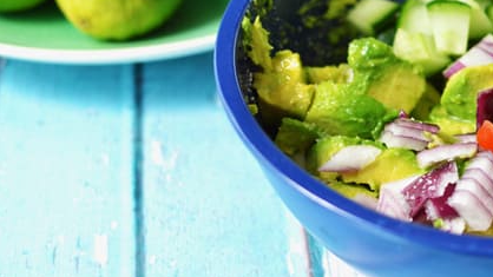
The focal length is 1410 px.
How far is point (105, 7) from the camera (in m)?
0.554
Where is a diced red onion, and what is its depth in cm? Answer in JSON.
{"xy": [480, 190], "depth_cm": 44.7}
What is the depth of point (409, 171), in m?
0.466
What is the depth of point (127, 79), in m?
0.573
